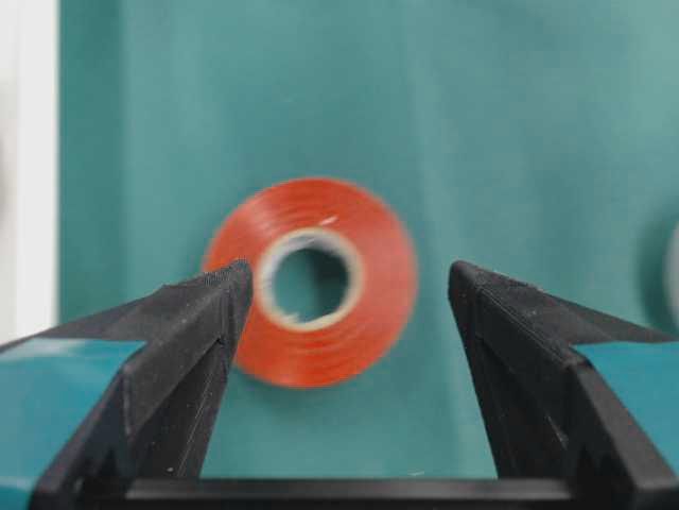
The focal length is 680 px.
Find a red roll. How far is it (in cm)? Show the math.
Position in the image: (331, 215)
Endpoints: (283, 184), (349, 377)
Apparent size = √((349 − 283)² + (377 − 184)²) = 204 px
Physical size ≈ 7.2 cm
Distance = focal length × physical size / apparent size = 680 × 7.2 / 204 = 24.0 cm
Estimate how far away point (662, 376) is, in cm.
8.9
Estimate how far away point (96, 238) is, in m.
0.258
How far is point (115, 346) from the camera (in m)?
0.103
